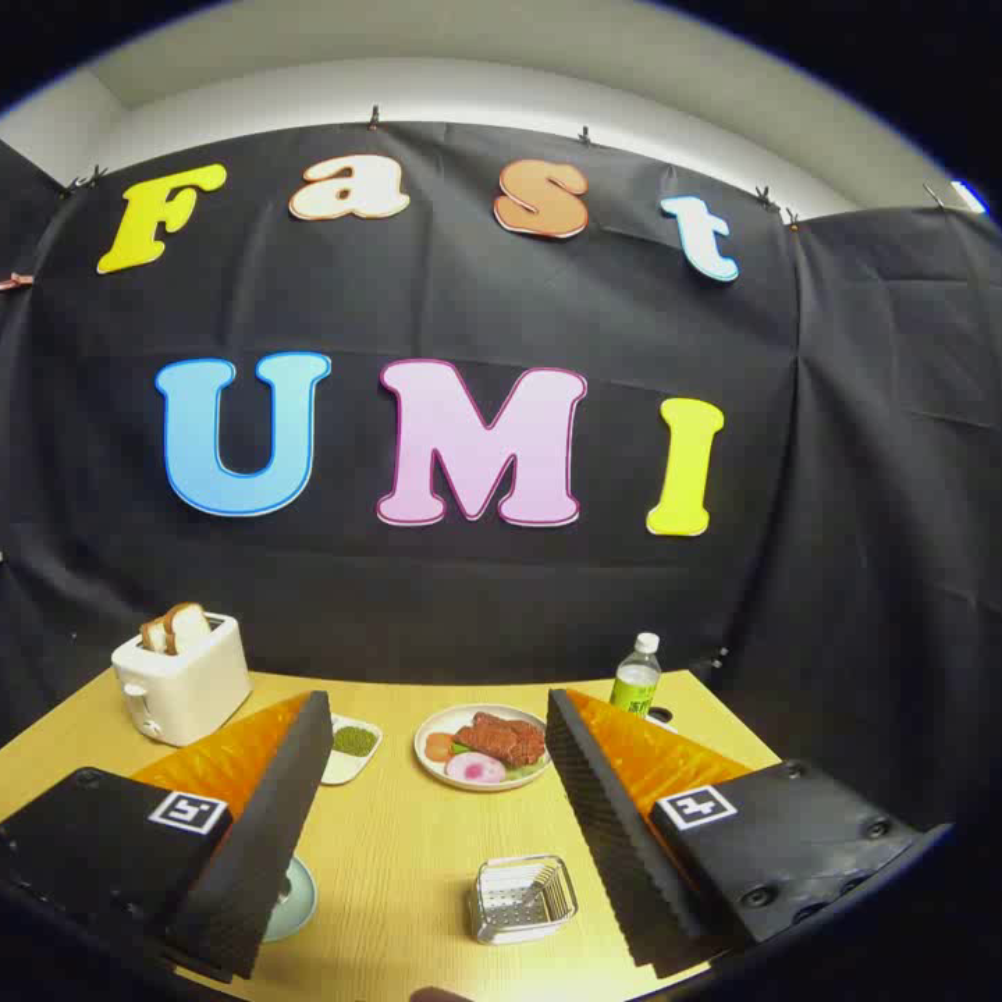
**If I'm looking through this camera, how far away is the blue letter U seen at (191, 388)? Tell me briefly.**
Estimated at 71.6 cm.

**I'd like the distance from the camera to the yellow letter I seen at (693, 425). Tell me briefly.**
Around 80.8 cm.

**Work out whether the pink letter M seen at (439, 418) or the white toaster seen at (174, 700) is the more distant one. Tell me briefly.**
The pink letter M is further away.

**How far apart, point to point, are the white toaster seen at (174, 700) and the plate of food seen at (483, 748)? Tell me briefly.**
They're about 43.2 cm apart.

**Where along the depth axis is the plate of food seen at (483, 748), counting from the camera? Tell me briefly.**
Maybe 55.6 cm.

